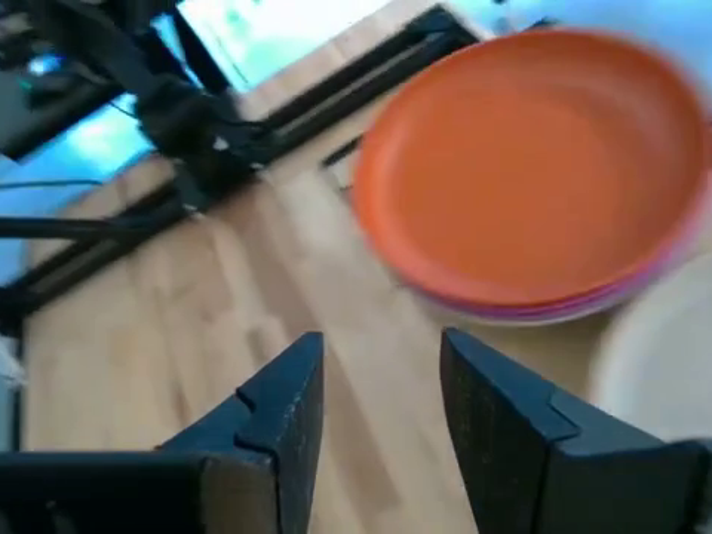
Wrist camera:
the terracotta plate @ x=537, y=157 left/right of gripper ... right
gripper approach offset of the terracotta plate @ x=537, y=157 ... 0.22 m
